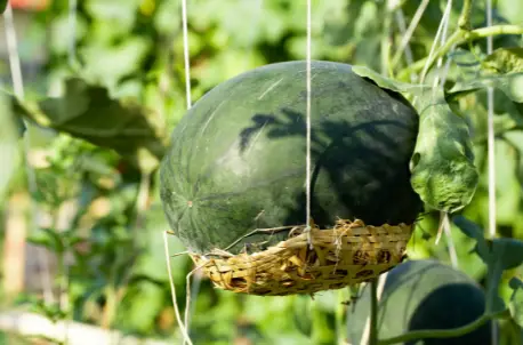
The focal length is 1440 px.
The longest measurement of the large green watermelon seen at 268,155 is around twenty-five centimetres.
